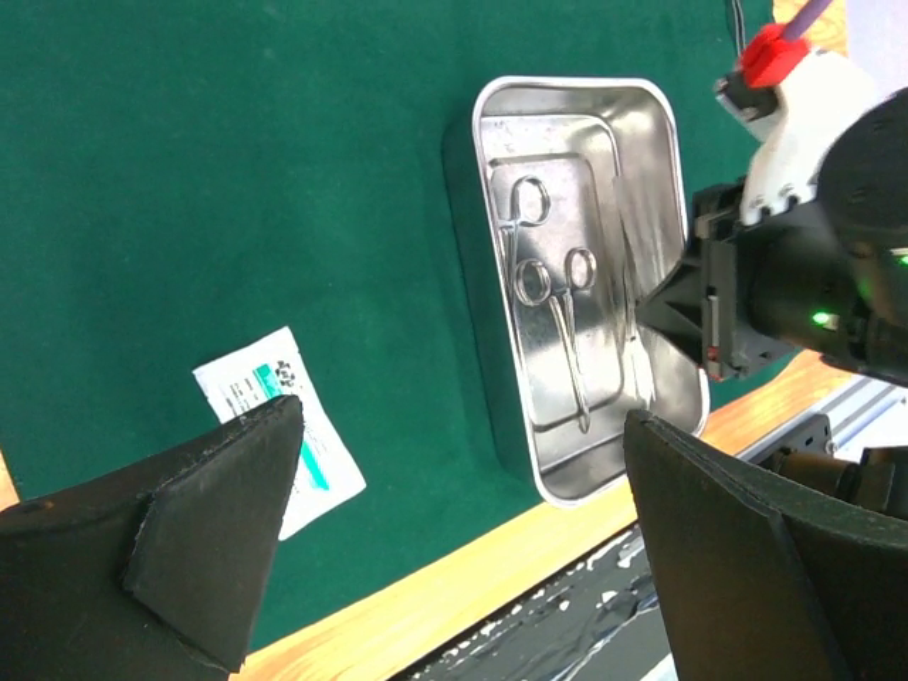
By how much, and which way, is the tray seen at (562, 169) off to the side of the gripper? right: 6 cm
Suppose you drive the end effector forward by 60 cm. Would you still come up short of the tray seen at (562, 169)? no
